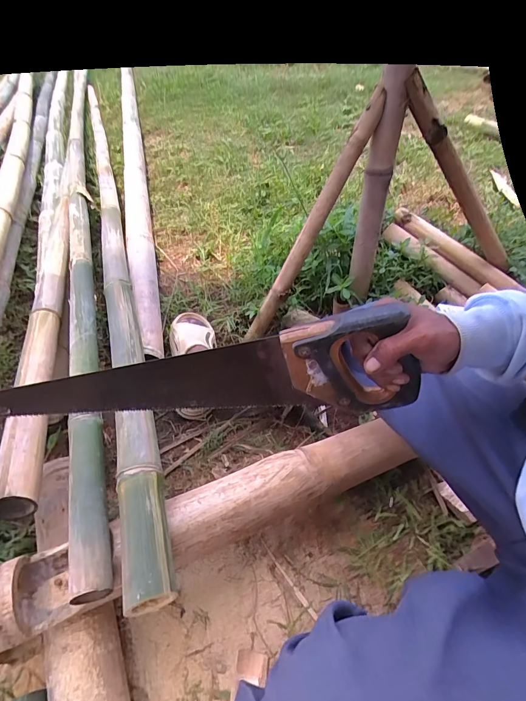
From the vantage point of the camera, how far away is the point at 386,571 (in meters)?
0.583

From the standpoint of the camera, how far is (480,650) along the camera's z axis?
181 mm

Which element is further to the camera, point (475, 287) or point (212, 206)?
point (212, 206)

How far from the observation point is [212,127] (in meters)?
1.413

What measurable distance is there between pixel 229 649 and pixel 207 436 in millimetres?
346

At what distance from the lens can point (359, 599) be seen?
55.7 cm

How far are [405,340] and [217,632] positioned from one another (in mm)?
499

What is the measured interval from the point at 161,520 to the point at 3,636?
0.199m

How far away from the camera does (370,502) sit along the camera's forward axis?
65.2 centimetres

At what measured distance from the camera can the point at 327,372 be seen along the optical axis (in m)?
0.373

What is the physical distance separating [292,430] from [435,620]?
56.7 centimetres

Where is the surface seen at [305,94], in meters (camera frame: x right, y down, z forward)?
(0.199, -1.206, 1.711)

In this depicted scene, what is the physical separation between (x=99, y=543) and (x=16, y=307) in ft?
2.505

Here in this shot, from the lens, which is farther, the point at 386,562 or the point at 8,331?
the point at 8,331

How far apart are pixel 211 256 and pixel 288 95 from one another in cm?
115.1

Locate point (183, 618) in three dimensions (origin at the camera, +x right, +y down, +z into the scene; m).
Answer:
(-0.117, 0.394, 0.535)

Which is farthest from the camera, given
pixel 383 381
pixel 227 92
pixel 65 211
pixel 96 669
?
pixel 227 92

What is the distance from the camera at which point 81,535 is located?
17.15 inches

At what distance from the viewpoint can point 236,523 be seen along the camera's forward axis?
1.690 feet

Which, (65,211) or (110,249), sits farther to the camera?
(65,211)

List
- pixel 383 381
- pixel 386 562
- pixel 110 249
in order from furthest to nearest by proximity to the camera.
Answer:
pixel 110 249
pixel 386 562
pixel 383 381

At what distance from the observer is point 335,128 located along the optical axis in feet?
4.858

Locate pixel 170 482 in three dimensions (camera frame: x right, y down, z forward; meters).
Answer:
(-0.178, 0.254, 0.699)
